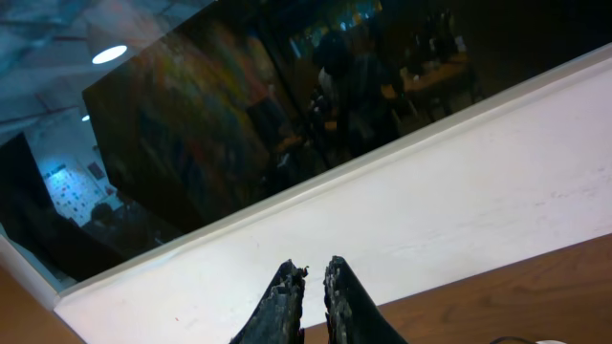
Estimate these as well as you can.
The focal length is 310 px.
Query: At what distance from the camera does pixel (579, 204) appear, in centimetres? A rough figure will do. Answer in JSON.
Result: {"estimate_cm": 65}
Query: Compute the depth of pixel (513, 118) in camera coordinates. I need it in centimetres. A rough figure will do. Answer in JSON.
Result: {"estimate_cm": 60}
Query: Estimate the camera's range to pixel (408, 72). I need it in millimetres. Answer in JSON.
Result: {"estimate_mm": 664}
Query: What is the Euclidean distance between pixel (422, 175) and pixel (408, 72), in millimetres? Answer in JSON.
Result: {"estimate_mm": 224}
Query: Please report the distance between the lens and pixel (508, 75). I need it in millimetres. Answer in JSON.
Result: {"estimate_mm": 633}
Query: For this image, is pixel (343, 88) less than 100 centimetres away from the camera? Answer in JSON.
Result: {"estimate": true}
